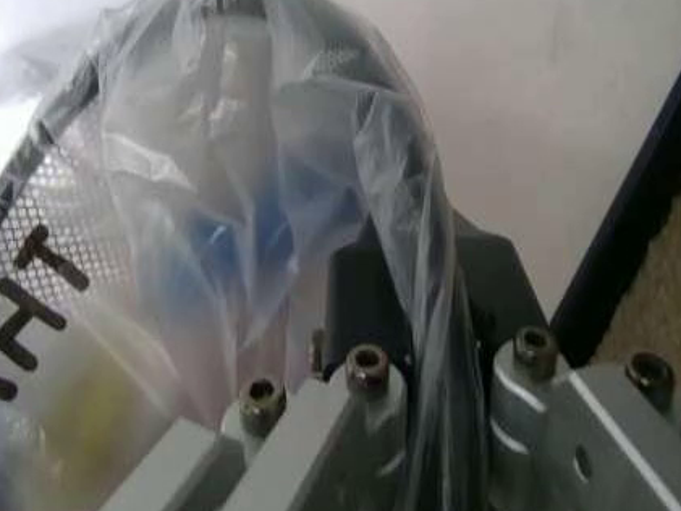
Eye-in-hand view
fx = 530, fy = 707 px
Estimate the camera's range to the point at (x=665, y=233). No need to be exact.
Maybe 0.43 m.
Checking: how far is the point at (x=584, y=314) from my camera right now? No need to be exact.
Somewhere near 0.45 m.
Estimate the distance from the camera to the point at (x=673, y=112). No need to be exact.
Roughly 0.41 m.
